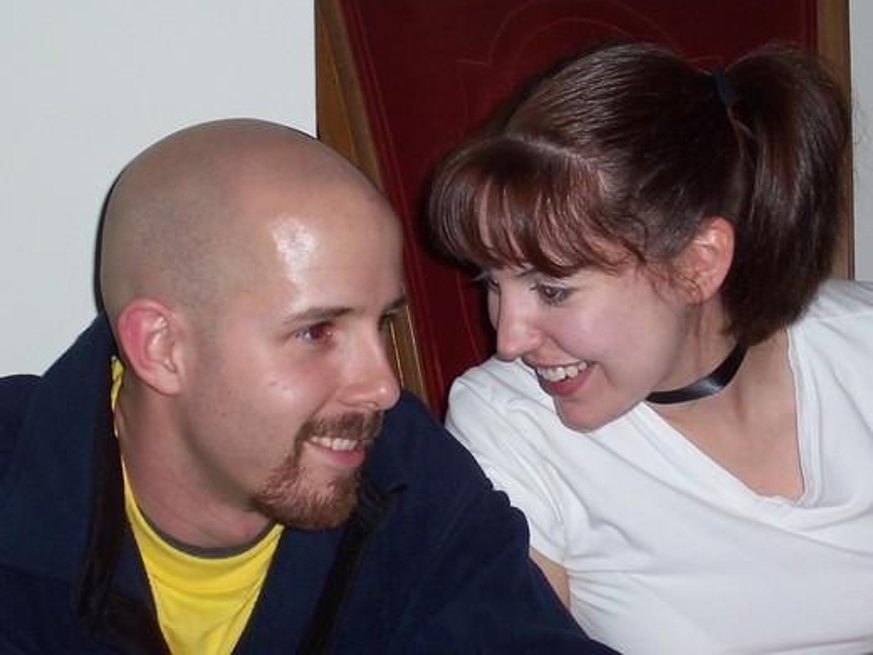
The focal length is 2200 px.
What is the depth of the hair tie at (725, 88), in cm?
150.0
